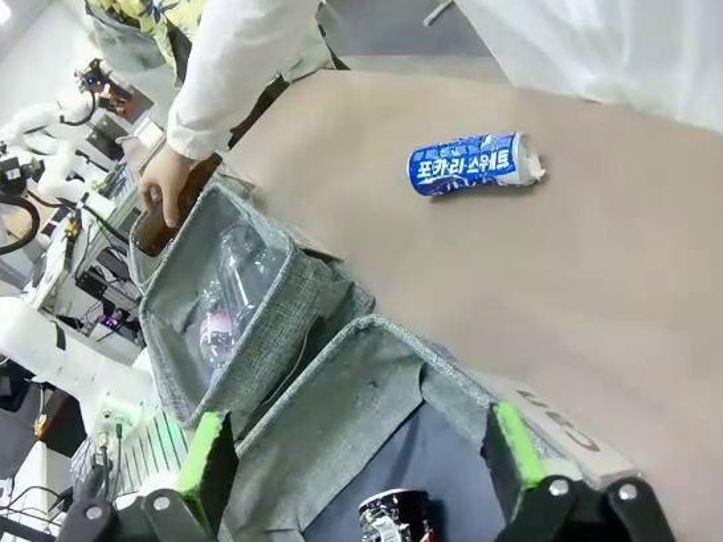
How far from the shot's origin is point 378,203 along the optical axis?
0.571 metres

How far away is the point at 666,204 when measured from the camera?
330 mm

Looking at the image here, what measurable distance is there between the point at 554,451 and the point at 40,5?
5.201 metres

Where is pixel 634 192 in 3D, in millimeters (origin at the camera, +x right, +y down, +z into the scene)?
(232, -67, 355)

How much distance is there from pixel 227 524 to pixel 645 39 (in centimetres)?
54.9

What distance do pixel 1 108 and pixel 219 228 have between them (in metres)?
4.820

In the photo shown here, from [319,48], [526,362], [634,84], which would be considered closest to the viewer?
[526,362]

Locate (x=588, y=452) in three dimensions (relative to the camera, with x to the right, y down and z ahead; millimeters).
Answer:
(127, 100, 231)

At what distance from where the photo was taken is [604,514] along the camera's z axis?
0.282 ft

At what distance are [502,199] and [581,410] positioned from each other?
0.738ft

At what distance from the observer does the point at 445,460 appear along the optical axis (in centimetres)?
33.1

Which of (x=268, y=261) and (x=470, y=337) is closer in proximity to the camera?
(x=470, y=337)

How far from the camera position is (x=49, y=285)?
6.469 feet

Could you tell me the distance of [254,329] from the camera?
41.6 cm

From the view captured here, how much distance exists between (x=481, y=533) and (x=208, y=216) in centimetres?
52.4

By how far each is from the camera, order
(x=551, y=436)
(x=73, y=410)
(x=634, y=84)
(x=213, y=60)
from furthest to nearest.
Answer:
(x=73, y=410)
(x=213, y=60)
(x=634, y=84)
(x=551, y=436)

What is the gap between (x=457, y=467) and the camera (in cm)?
32.2

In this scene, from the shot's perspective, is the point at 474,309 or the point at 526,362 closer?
the point at 526,362

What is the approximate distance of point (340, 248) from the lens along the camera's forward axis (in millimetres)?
567

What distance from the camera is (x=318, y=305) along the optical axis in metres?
0.446

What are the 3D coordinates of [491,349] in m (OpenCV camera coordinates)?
(0.105, 0.062, 0.369)

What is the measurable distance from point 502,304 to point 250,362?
9.01 inches

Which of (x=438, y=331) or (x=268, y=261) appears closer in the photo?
(x=438, y=331)
